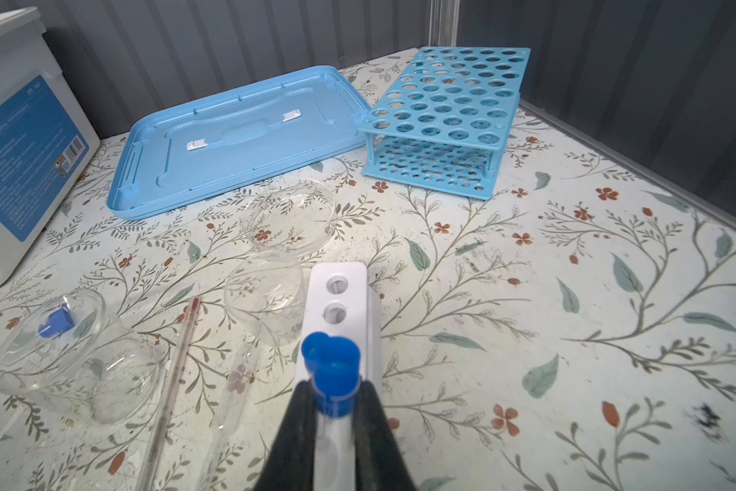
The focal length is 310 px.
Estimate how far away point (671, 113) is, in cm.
31.2
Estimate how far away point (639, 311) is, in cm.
20.1
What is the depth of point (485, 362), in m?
0.195
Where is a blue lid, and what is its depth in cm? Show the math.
Location: (229, 139)
Edge pixels: (114, 176), (362, 97)
Size in the image = sqrt((362 - 114)^2 + (176 - 97)^2) = 260 px
True size: about 34.0 cm
Depth = focal length * true size / size in the image = 310 * 34.0 / 260 = 40.5 cm
